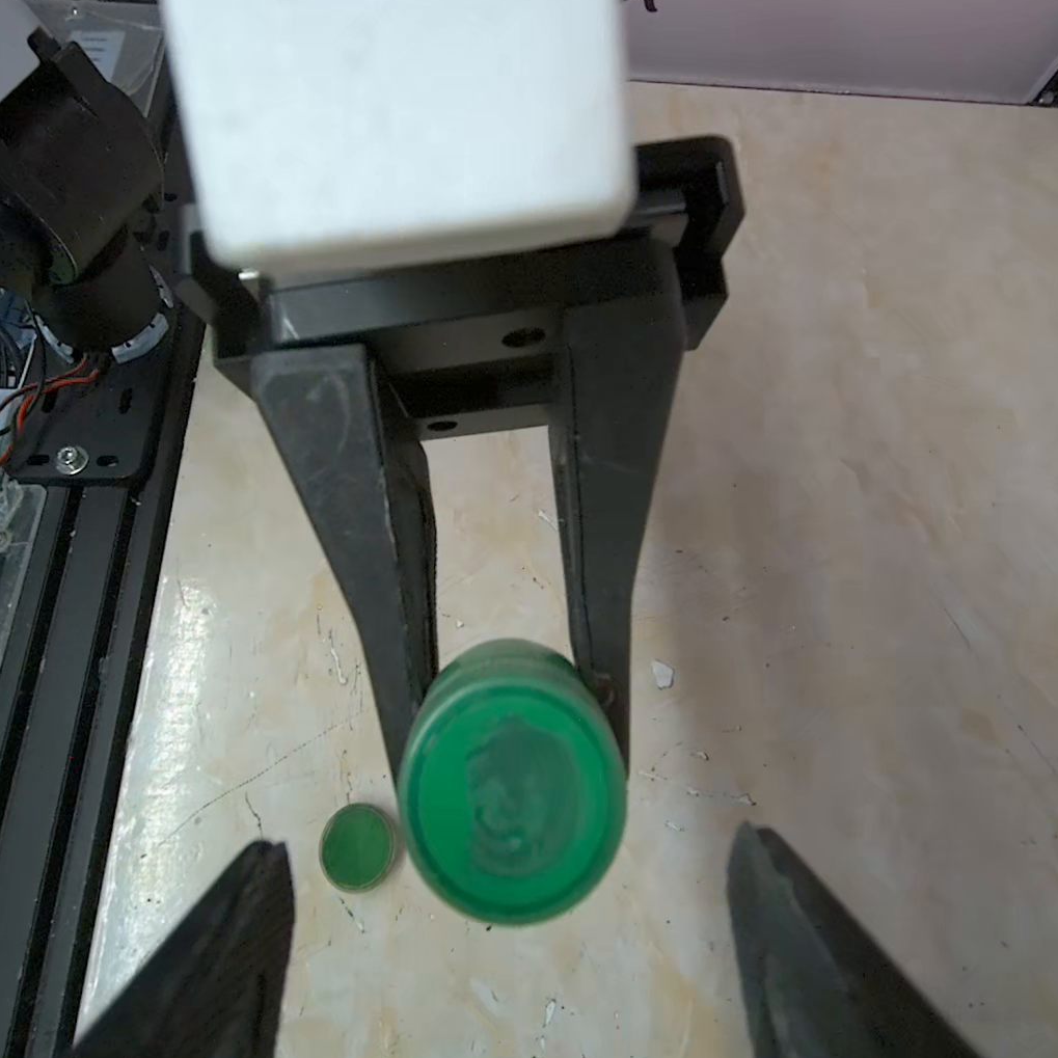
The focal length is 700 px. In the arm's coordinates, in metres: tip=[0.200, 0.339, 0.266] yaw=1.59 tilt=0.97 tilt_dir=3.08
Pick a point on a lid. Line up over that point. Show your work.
Lid: at (512, 803)
Where the gripper would land: (509, 874)
Gap right in the picture: about 0.000 m
Gap up in the picture: about 0.008 m
Picture right, in the arm's axes = (cos(yaw), sin(yaw)) = (cos(1.59), sin(1.59)) = (-0.019, 1.000)
Picture up, in the arm's axes = (-sin(yaw), cos(yaw)) = (-1.000, -0.019)
Move = gap right * picture right + gap up * picture up = 0.000 * (-0.019, 1.000) + 0.008 * (-1.000, -0.019) = (-0.008, 0.000) m
New position = tip + move = (0.200, 0.339) + (-0.008, 0.000) = (0.192, 0.339) m
Length of the move = sqrt((-0.008)^2 + 0.000^2) = 0.008 m
Lined up before moving (within 0.02 m)? 0.008 < 0.02, so yes
